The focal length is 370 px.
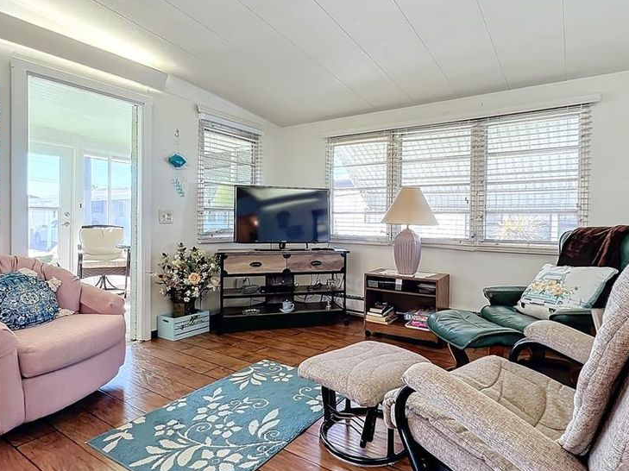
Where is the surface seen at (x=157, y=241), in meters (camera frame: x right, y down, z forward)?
(-1.47, 0.05, 3.63)

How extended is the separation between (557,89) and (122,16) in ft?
11.3

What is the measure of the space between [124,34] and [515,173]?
3.40 meters

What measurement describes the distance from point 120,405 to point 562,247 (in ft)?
10.6

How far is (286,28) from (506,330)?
245 cm

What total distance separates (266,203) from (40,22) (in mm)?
2232

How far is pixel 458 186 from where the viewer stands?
3.62m

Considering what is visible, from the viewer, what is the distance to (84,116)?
4968 mm

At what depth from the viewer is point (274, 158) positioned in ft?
15.8

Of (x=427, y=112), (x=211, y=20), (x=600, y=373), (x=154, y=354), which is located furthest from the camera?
(x=427, y=112)

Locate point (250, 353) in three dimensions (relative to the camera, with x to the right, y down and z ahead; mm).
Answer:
(-522, 979, 3196)

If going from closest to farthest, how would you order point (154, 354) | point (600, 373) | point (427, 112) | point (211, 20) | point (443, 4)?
point (600, 373)
point (443, 4)
point (211, 20)
point (154, 354)
point (427, 112)

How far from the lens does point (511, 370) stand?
1516 mm

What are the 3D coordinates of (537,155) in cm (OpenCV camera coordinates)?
(197, -71, 316)

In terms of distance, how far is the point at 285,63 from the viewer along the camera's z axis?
10.2ft

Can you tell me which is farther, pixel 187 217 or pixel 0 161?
pixel 187 217

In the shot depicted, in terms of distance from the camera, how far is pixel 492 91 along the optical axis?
3338 mm

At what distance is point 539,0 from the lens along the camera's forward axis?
2022 mm

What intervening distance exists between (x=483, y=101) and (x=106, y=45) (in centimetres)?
328

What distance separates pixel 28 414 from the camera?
6.67 ft

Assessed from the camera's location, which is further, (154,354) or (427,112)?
(427,112)

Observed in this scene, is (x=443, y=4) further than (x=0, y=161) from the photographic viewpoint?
No

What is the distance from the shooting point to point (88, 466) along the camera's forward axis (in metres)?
1.79
